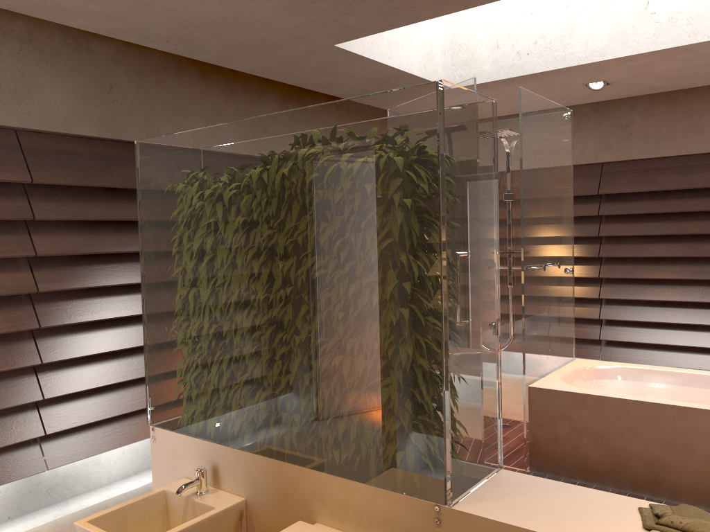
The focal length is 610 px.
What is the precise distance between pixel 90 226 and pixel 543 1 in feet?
10.9

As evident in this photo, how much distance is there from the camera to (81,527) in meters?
2.07

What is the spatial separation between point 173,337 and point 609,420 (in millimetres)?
2289

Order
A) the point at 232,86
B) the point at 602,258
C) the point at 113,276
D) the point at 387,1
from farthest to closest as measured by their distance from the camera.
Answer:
the point at 602,258
the point at 232,86
the point at 113,276
the point at 387,1

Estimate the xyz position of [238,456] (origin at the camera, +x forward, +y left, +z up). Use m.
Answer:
(2.28, 0.43, -0.71)

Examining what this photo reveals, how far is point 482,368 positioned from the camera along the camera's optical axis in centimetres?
189

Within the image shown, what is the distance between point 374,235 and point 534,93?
2224 mm

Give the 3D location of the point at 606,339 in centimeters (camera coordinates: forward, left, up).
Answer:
(558, -228, -67)

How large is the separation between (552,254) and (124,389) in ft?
9.05

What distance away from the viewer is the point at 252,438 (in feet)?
7.30

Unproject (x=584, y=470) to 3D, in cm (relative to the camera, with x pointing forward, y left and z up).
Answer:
(336, -126, -112)

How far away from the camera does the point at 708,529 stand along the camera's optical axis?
1487 mm

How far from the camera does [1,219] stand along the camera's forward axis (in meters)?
3.06

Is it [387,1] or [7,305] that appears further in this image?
[7,305]

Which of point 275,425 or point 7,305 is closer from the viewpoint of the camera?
point 275,425

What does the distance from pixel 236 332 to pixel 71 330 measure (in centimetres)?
165

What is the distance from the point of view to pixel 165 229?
2.47 m

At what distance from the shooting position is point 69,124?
3404 millimetres

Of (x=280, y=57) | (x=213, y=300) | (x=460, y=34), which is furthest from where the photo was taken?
(x=460, y=34)

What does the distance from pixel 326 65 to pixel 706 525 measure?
3.32m

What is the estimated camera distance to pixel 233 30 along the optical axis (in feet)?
10.8

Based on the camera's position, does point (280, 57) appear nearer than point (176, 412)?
No

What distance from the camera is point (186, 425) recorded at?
2.45 meters
